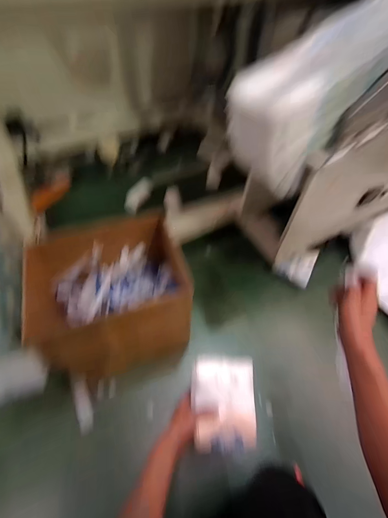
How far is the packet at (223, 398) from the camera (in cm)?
56.2
